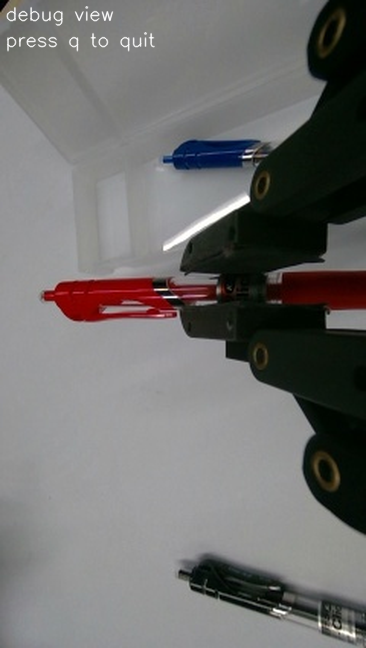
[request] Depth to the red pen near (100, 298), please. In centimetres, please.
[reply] 10.1
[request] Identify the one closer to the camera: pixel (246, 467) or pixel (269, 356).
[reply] pixel (269, 356)
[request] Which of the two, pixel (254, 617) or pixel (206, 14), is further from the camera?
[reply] pixel (254, 617)
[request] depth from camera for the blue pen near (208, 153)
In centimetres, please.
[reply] 18.3
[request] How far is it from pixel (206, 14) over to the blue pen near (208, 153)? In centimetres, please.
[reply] 5.7
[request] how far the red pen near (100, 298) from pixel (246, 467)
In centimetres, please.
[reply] 13.1
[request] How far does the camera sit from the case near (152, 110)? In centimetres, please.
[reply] 18.4
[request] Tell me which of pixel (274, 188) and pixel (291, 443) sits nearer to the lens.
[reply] pixel (274, 188)
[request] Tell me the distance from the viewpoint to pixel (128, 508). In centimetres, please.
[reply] 21.4
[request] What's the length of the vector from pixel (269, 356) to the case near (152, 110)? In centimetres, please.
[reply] 17.7
